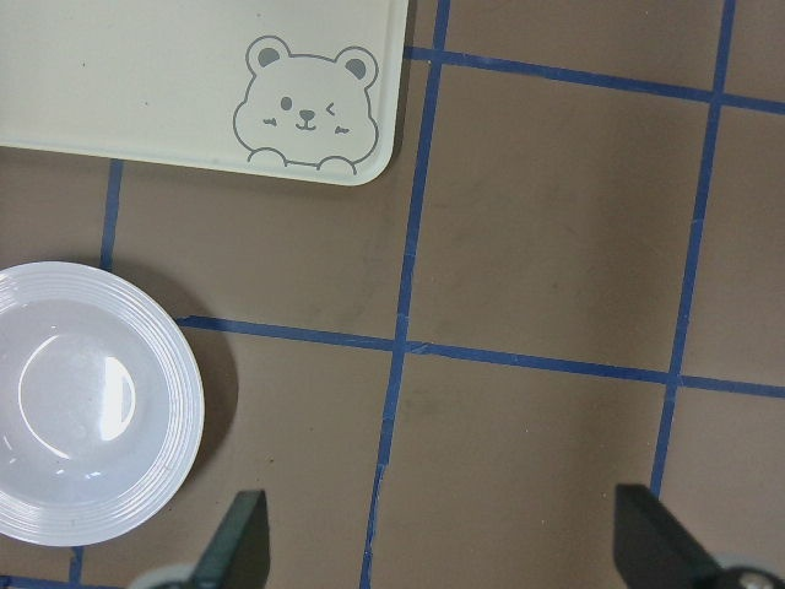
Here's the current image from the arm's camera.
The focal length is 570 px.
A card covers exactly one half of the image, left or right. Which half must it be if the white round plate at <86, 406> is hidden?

left

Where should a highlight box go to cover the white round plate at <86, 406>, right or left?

left

